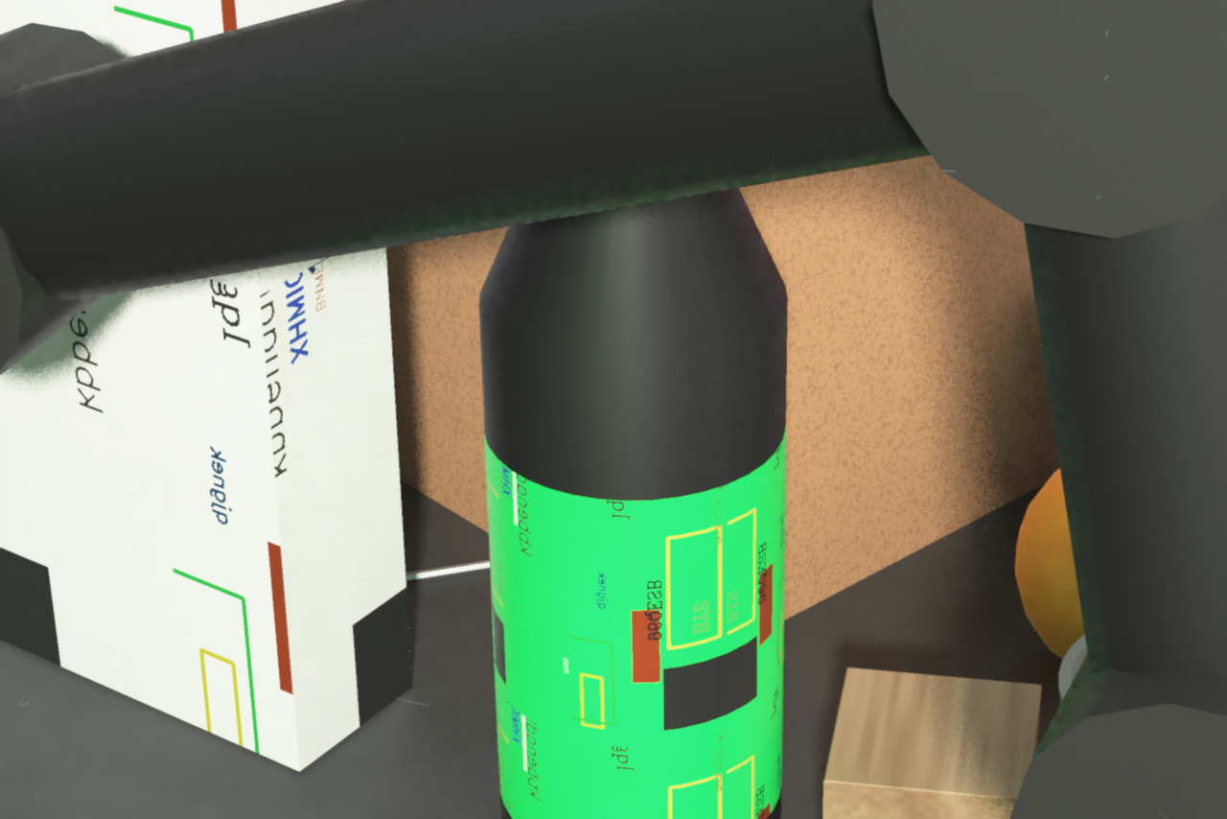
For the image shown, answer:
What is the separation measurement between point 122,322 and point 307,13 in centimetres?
23.2

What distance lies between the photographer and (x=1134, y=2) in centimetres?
45.2

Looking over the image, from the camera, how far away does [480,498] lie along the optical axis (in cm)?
98.9

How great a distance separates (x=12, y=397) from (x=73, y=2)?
0.141 metres

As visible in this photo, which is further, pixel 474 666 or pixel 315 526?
pixel 474 666

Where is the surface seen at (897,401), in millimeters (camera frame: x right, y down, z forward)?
(90, -3, 942)

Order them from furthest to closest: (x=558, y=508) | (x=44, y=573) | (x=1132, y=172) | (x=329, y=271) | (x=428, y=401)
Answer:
(x=428, y=401)
(x=44, y=573)
(x=329, y=271)
(x=558, y=508)
(x=1132, y=172)

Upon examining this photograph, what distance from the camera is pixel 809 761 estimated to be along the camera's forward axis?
877mm

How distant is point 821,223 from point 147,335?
0.664 ft

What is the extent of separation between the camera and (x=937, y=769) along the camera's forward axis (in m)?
0.782

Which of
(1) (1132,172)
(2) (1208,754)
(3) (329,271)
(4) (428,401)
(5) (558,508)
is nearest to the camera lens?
(1) (1132,172)

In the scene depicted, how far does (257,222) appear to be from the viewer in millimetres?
627

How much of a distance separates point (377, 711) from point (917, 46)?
0.470 m

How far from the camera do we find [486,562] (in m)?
0.971

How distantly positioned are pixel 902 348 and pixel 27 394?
10.62 inches

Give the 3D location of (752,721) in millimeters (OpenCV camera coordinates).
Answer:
(36, 80, 765)

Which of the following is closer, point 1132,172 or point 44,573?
point 1132,172

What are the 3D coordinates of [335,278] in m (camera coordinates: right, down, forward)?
(-0.077, -0.036, 0.824)

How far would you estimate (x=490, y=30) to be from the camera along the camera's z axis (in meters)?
0.564

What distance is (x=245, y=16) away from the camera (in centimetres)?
76.3

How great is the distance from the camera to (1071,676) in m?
0.764
